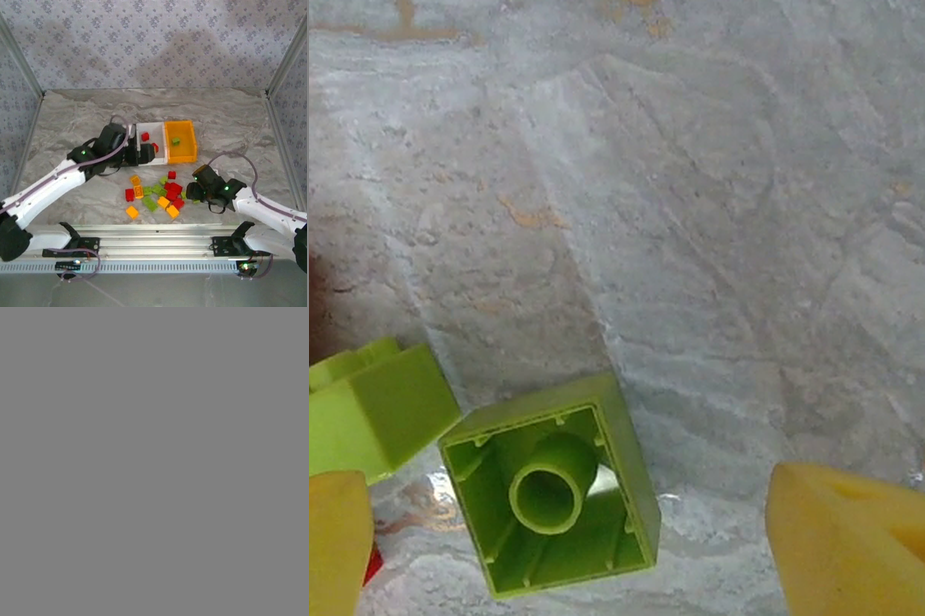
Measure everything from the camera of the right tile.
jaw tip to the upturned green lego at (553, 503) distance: 2.5 cm
